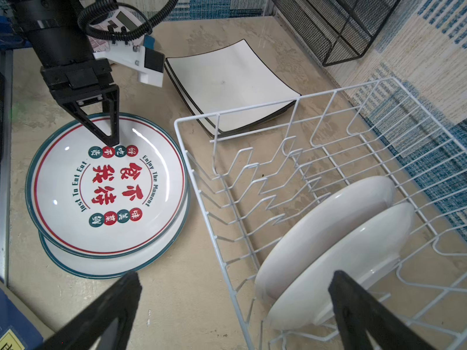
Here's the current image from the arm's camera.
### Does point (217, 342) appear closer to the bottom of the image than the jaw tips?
Yes.

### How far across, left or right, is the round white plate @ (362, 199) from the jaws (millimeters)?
112 mm to the right.

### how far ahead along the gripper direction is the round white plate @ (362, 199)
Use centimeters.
About 8.1 cm along the axis.

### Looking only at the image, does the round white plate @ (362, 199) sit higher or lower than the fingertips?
In the image, the round white plate @ (362, 199) appears higher than the fingertips.

